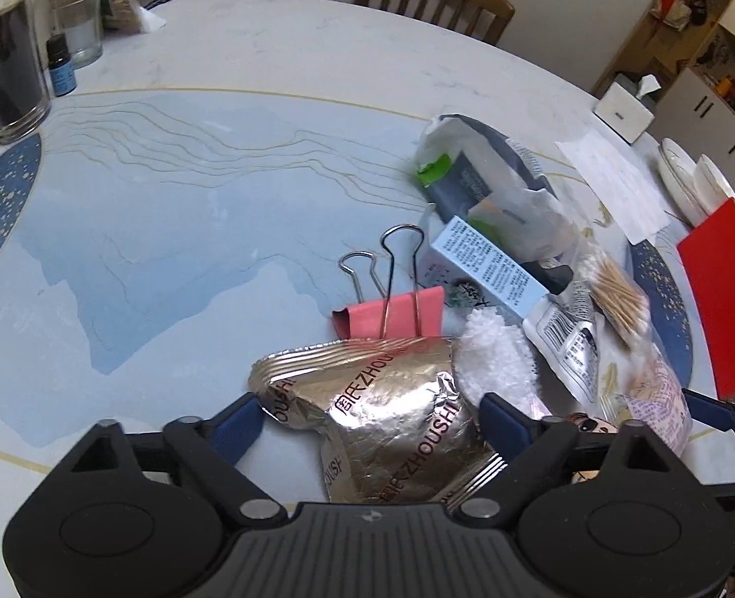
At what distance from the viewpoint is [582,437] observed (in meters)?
0.083

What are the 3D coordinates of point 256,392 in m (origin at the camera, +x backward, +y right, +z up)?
(-0.140, -0.043, -0.036)

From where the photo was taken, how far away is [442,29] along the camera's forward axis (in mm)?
463

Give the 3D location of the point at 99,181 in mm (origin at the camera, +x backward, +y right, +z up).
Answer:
(-194, -176, 78)

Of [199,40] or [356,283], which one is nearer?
[356,283]

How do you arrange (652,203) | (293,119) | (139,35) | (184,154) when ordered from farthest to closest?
(652,203), (139,35), (293,119), (184,154)

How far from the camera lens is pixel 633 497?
5.0 centimetres

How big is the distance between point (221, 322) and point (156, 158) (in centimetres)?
13.3

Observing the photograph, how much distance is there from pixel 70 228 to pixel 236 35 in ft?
0.935

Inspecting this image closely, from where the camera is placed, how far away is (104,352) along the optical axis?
5.91 inches

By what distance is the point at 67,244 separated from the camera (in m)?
0.168

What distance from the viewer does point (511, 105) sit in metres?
0.377

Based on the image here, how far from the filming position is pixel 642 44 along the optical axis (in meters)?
1.778

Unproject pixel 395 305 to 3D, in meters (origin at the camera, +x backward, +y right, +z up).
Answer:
(-0.175, 0.013, -0.003)

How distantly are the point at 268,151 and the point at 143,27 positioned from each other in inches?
11.59

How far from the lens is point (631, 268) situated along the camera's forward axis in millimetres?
293

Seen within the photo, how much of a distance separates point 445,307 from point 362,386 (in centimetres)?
9.3

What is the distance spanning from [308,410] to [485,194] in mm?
157

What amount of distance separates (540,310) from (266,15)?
1.489 ft

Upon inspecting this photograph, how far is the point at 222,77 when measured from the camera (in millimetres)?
273

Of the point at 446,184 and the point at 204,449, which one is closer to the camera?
the point at 204,449

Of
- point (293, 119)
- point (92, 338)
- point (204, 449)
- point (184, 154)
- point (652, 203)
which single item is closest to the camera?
point (204, 449)

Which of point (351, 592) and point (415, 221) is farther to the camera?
point (415, 221)
